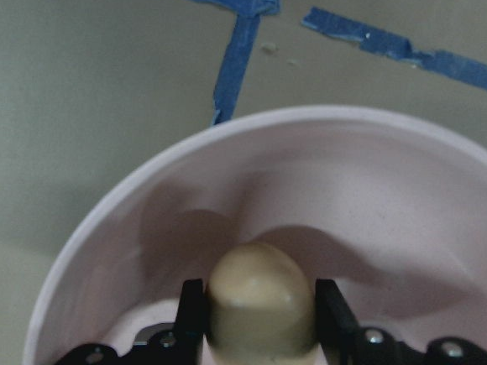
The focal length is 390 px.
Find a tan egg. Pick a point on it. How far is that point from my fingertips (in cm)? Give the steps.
Where the fingertips would meet: at (258, 304), depth ≈ 16.0 cm
Tan egg: at (259, 297), depth ≈ 13.0 cm
Forward = object depth - fingertip depth = 13.0 - 16.0 = -3.0 cm
Right of the fingertips ≈ -0.2 cm
Down from the fingertips ≈ -1.3 cm
Distance = √(forward² + right² + down²) = √((-3.0)² + (-0.2)² + (-1.3)²) = 3.3 cm
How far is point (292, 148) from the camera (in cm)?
14.1
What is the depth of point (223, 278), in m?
0.138
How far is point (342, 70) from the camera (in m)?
0.156
